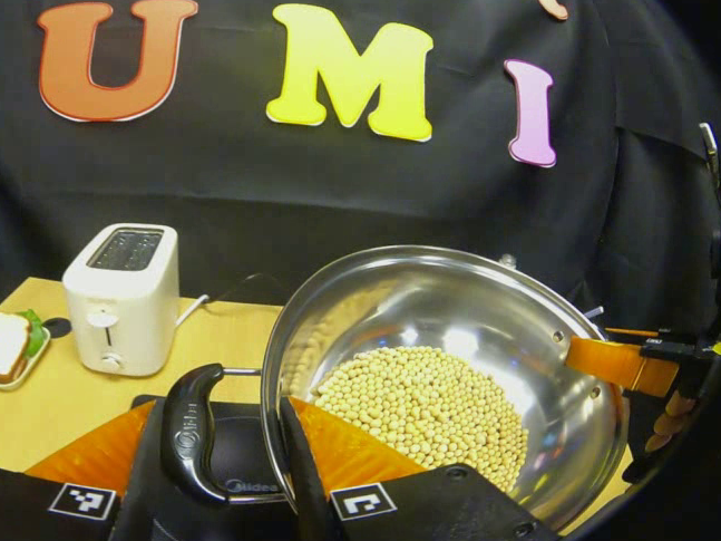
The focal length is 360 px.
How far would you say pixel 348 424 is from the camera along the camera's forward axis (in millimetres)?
122

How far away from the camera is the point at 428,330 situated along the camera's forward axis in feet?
0.868

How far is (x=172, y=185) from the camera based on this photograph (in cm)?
56.8

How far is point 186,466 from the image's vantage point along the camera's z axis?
0.093 metres

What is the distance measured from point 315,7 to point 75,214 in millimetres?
680

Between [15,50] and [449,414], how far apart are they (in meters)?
0.893

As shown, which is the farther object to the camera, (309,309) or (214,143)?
(214,143)

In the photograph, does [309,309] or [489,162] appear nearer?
[309,309]

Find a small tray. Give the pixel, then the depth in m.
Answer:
[7,382], 0.239 m

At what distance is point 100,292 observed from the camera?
0.957ft

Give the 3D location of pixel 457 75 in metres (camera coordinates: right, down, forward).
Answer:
(0.269, -0.484, 0.693)

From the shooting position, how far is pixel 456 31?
64.2cm

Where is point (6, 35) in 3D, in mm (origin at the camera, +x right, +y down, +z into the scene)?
(-608, -533, 263)

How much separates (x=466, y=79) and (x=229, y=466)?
905mm

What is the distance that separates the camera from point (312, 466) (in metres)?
0.089

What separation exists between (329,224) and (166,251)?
37.0cm

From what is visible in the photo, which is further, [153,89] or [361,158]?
[361,158]

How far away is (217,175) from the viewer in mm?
596
